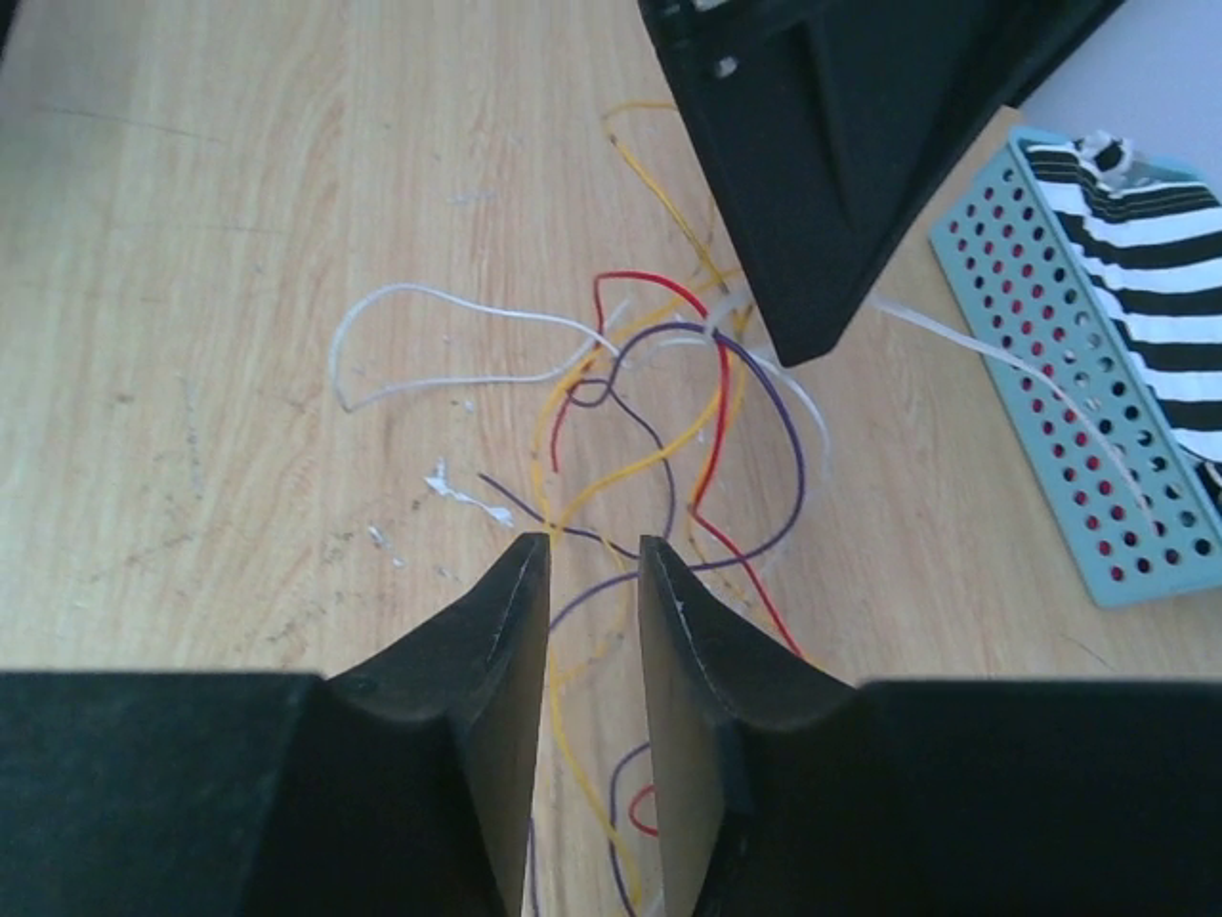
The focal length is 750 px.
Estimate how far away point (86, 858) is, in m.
0.029
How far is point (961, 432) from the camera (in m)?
0.443
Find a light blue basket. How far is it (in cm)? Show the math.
Position in the image: (1003, 249)
Endpoints: (987, 165), (1163, 595)
Size in pixels = sqrt((1163 - 987)**2 + (595 - 165)**2) = 465 px
Physical size ~ 27.1 cm
Distance = focal length * physical size / size in pixels = 750 * 27.1 / 465 = 43.7 cm
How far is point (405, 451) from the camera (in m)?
0.309
